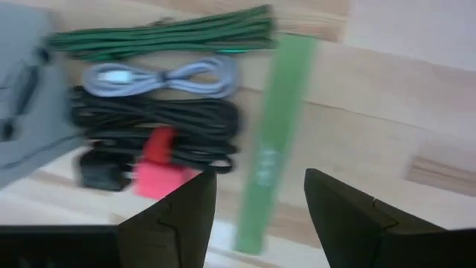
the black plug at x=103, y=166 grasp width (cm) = 4
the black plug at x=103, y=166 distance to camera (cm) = 20
